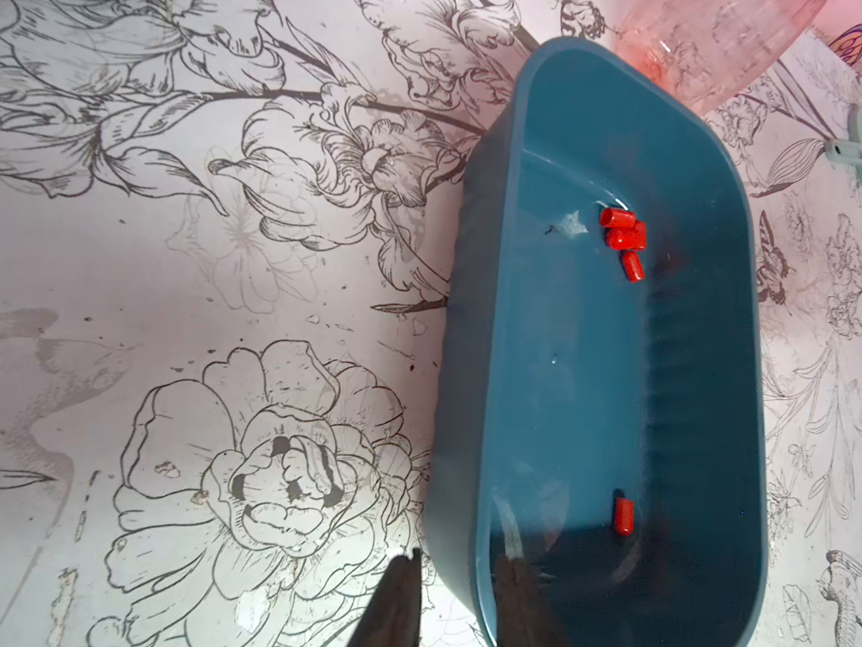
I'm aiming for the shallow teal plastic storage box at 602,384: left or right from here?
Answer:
The shallow teal plastic storage box at 602,384? right.
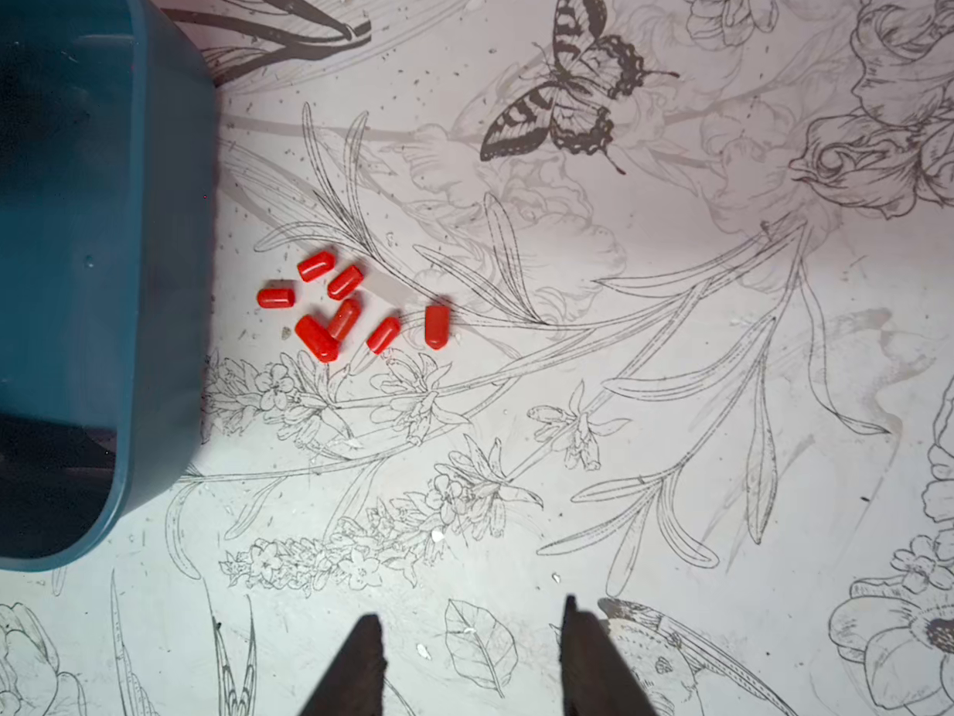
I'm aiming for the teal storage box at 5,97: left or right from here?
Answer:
The teal storage box at 5,97? left.
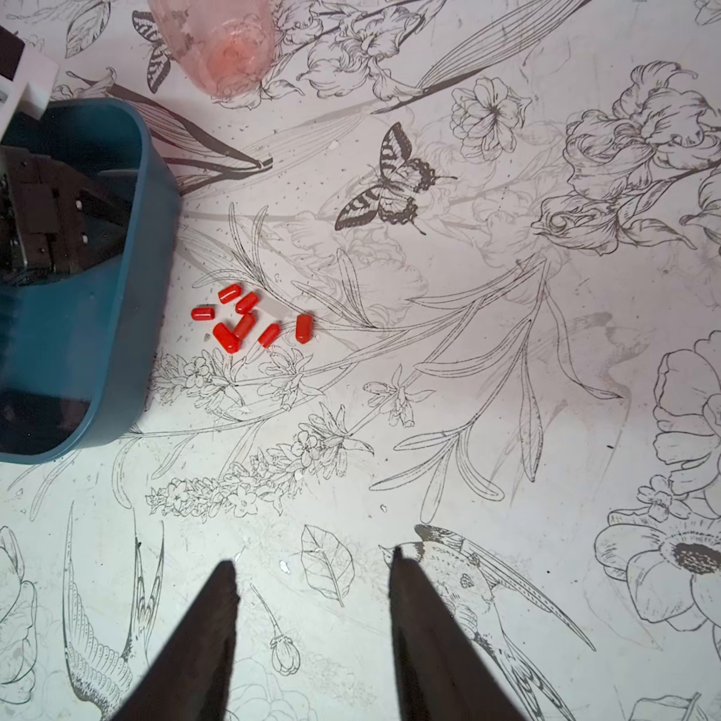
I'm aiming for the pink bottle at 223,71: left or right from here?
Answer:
The pink bottle at 223,71? left.
